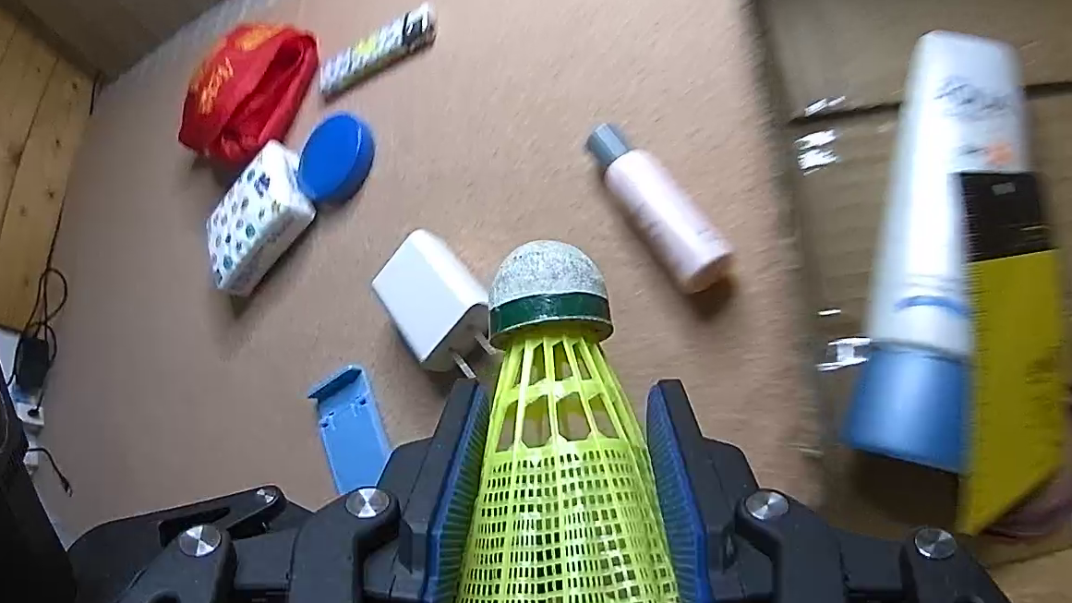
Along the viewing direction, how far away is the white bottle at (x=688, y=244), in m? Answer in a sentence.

From the lens, the white bottle at (x=688, y=244) is about 0.169 metres away.

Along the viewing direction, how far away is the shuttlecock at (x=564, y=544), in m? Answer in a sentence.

From the lens, the shuttlecock at (x=564, y=544) is about 0.079 metres away.

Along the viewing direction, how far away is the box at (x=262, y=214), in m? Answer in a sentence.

From the lens, the box at (x=262, y=214) is about 0.252 metres away.

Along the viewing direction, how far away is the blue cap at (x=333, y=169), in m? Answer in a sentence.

From the lens, the blue cap at (x=333, y=169) is about 0.259 metres away.

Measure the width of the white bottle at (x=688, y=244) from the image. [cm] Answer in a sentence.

The width across the white bottle at (x=688, y=244) works out to 1.8 centimetres.

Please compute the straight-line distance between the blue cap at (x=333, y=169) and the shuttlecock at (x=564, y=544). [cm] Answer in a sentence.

Going straight from the blue cap at (x=333, y=169) to the shuttlecock at (x=564, y=544) covers 22.8 centimetres.

